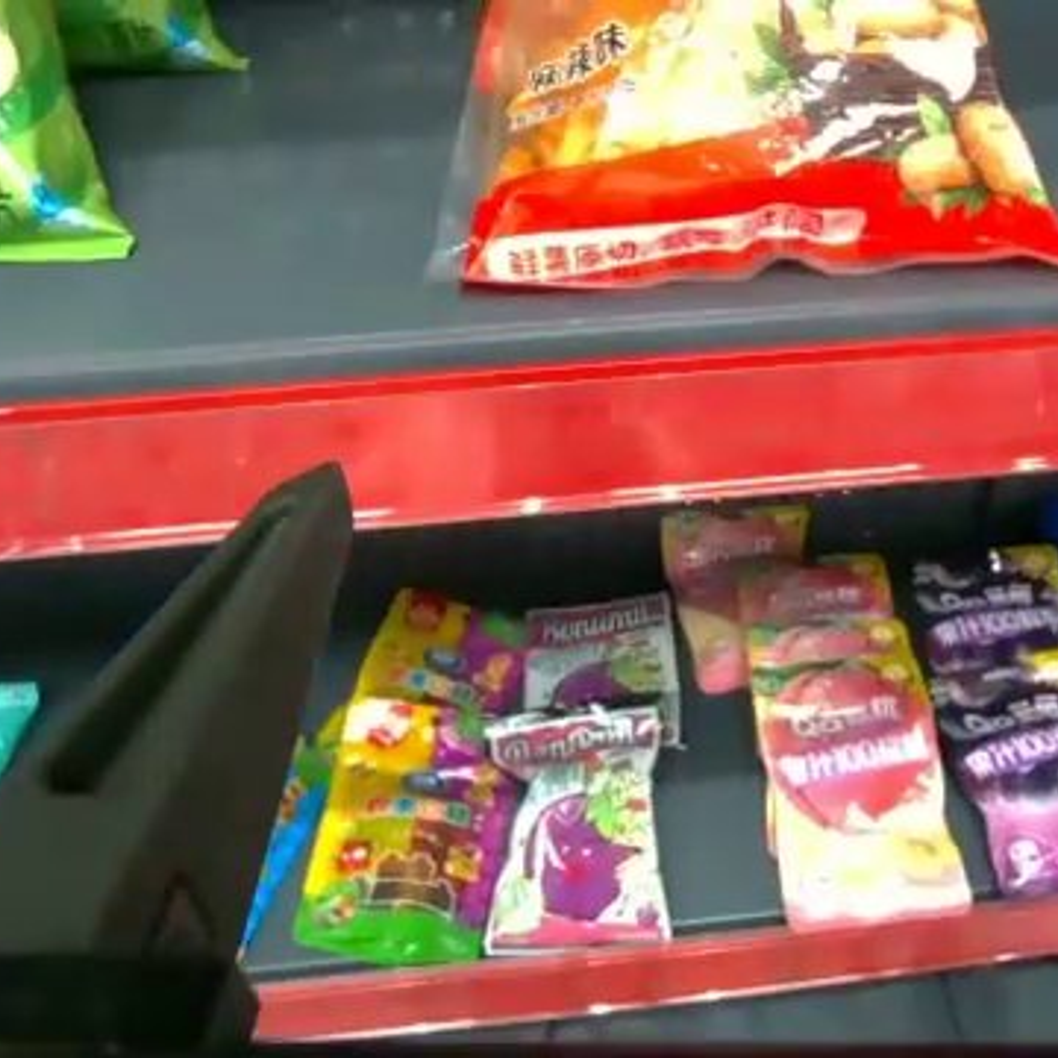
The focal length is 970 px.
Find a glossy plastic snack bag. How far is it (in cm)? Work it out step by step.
Pixel: (765, 133)
Edge pixels: (474, 144), (1027, 144)
Size in the image = 1027 - 474 = 553 px
Physical size ≈ 15.8 cm
Distance = focal length * physical size / size in the image = 970 * 15.8 / 553 = 27.7 cm
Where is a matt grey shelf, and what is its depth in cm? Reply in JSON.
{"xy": [307, 265], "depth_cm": 28.5}
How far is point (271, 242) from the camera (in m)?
0.295
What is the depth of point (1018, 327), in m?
0.267
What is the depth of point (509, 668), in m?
0.675
